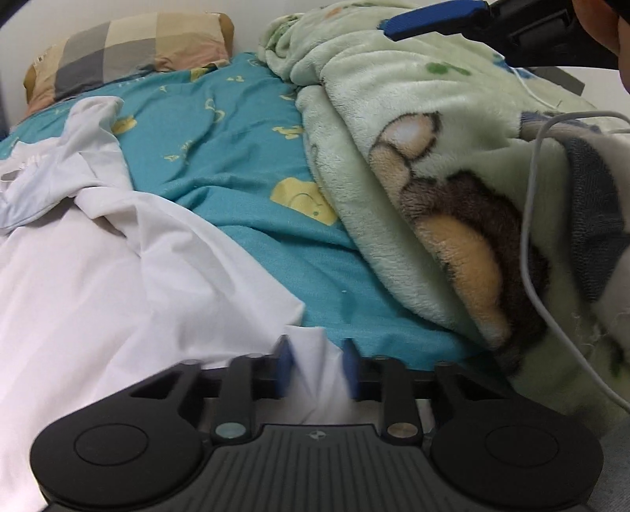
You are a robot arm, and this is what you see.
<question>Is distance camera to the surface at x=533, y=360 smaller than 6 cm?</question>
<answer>no</answer>
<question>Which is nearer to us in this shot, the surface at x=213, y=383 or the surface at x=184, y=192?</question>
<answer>Between the surface at x=213, y=383 and the surface at x=184, y=192, the one that comes first in depth is the surface at x=213, y=383.</answer>
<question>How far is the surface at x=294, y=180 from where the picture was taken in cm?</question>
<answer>The camera sees the surface at x=294, y=180 at a depth of 28.1 cm.</answer>
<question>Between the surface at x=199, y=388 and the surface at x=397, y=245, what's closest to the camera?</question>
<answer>Between the surface at x=199, y=388 and the surface at x=397, y=245, the one more in the foreground is the surface at x=199, y=388.</answer>
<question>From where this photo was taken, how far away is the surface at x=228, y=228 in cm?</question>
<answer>The camera sees the surface at x=228, y=228 at a depth of 19.5 cm.</answer>
